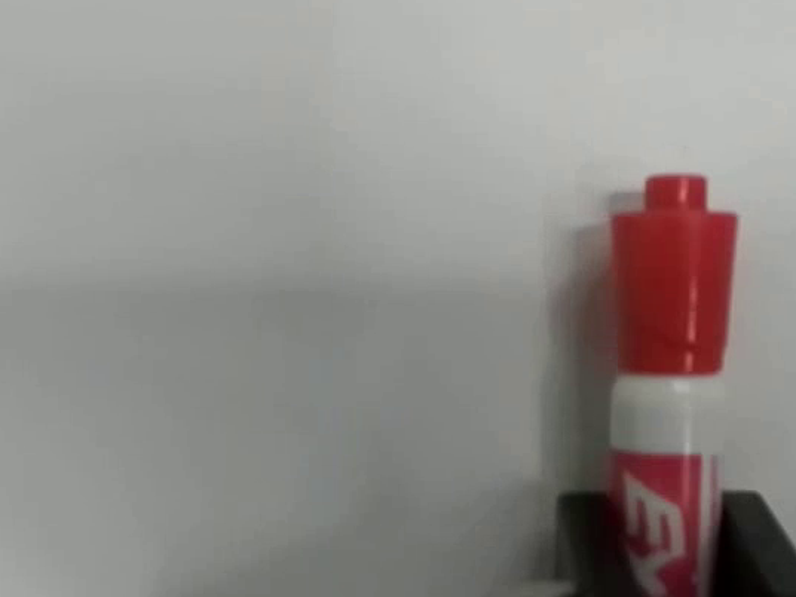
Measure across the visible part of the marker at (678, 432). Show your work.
True span: about 1.6 cm
Endpoints: (610, 431), (720, 433)
Apparent span = sqrt((720 - 610)^2 + (433 - 431)^2) = 110 px
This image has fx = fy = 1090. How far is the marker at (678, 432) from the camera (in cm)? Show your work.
Depth = focal length * true span / apparent span = 1090 * 1.6 / 110 = 15.9 cm
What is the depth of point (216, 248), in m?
0.172
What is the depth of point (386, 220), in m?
0.172
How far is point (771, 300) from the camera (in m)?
0.175
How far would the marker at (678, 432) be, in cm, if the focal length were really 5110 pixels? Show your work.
Depth = focal length * true span / apparent span = 5110 * 1.6 / 110 = 74.3 cm
